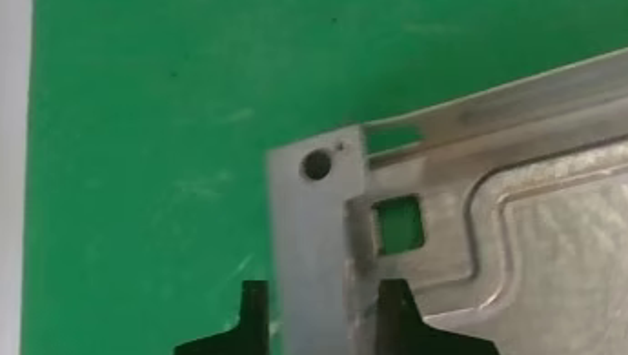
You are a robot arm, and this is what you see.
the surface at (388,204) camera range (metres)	0.209
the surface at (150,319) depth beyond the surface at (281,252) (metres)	0.049
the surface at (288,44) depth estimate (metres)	0.249
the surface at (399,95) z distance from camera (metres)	0.229
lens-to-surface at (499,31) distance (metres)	0.224
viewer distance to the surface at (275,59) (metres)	0.249
